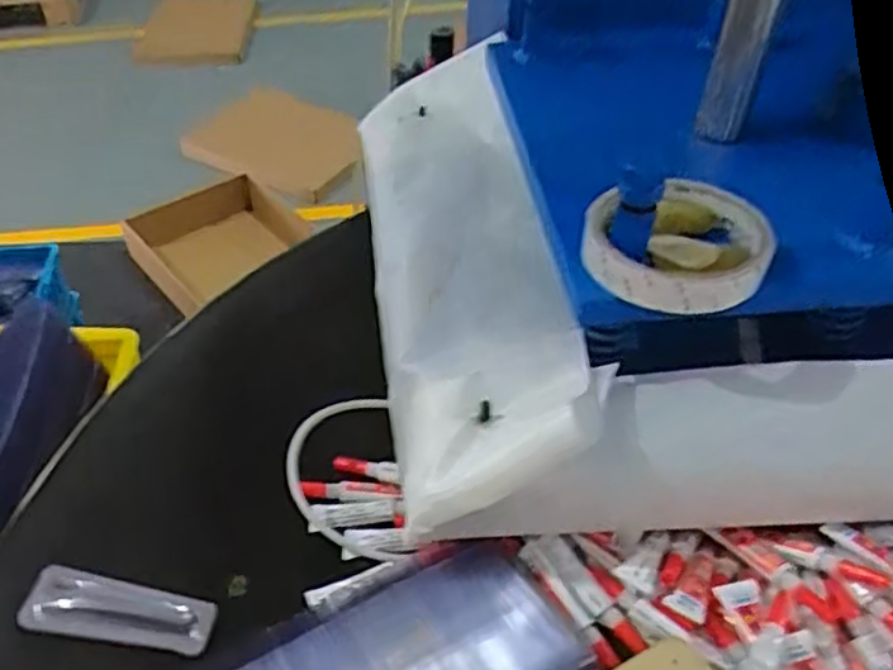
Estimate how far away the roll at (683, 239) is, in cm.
41.6
